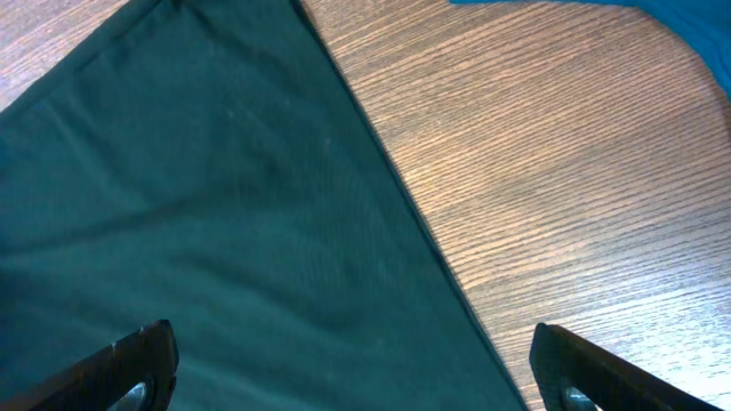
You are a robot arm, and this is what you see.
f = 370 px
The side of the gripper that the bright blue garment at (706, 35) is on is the right.
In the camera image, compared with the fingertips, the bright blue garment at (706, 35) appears higher.
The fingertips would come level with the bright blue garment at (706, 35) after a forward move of 13cm.
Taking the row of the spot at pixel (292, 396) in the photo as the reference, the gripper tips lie above it.
